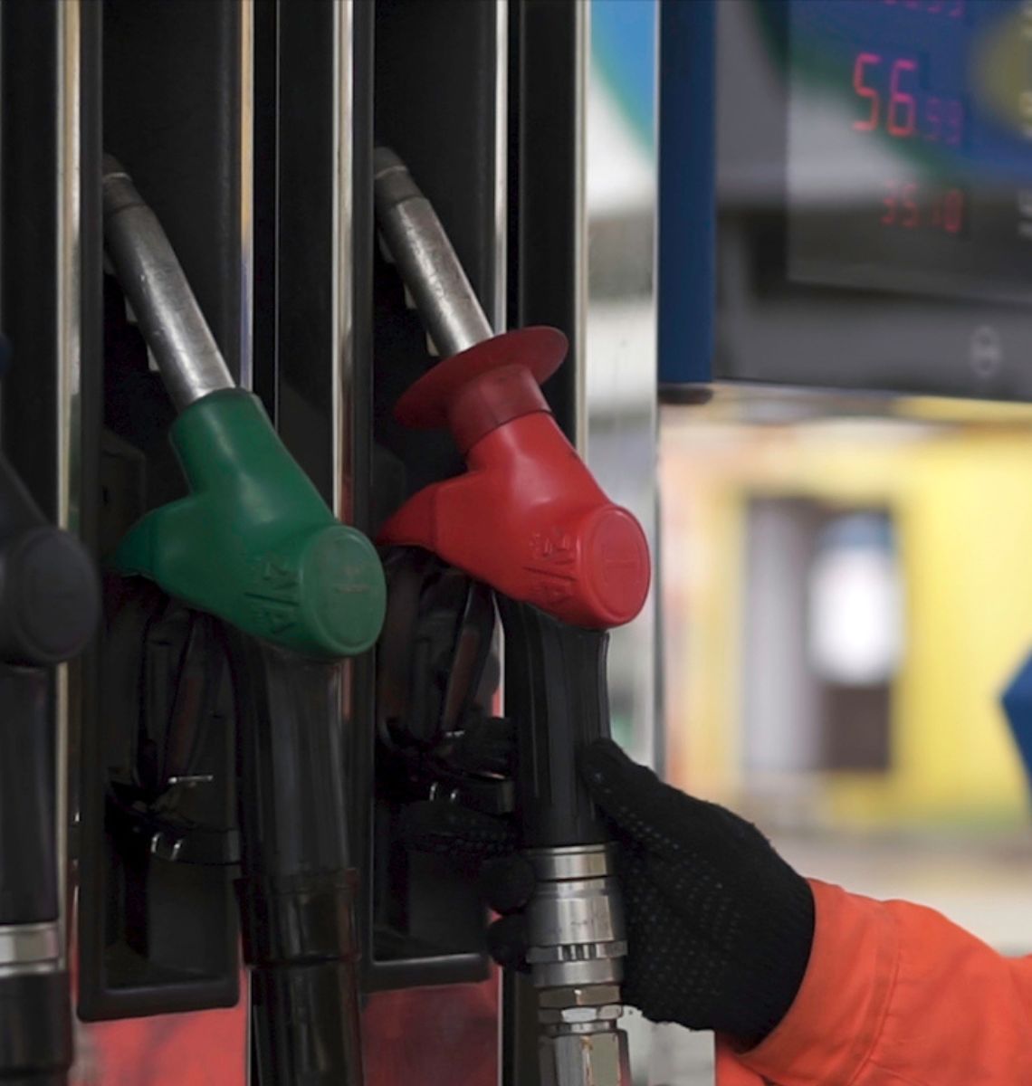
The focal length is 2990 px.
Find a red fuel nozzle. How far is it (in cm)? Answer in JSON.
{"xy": [520, 489], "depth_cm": 131.7}
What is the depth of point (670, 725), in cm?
153.5
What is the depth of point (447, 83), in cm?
143.4
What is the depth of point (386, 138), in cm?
146.0
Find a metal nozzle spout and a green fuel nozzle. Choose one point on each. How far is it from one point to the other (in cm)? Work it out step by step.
Metal nozzle spout: at (159, 293), depth ≈ 128.1 cm
Green fuel nozzle: at (234, 478), depth ≈ 124.3 cm
Gap across the image ≈ 8.7 cm
Depth gap = 128.1 - 124.3 = 3.8 cm
Straight-line distance = sqrt(gap across the image^2 + depth gap^2) = sqrt(8.7^2 + 3.8^2) = 9.5 cm
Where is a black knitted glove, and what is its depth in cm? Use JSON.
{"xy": [669, 900], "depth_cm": 141.9}
